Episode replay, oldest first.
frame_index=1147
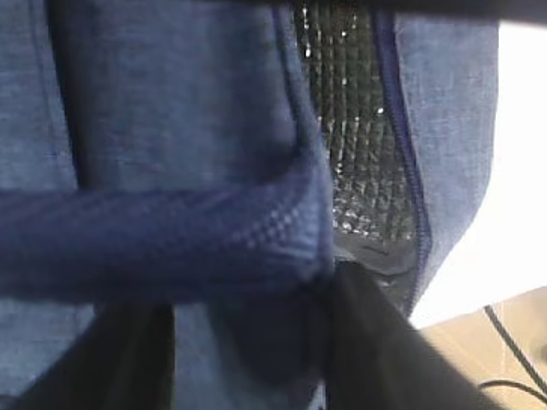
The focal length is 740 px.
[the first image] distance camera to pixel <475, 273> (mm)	424
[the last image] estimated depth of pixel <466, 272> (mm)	420
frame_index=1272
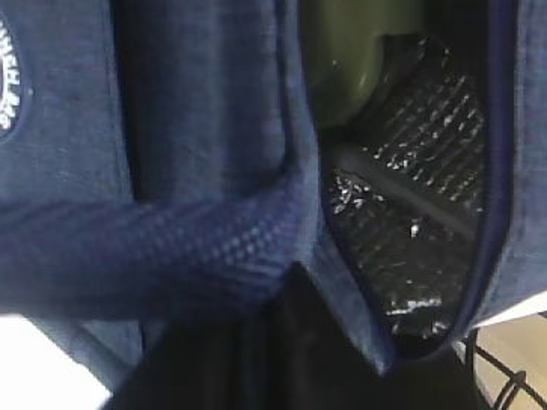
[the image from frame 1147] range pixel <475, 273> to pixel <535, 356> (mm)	1148
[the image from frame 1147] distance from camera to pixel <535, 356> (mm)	1479
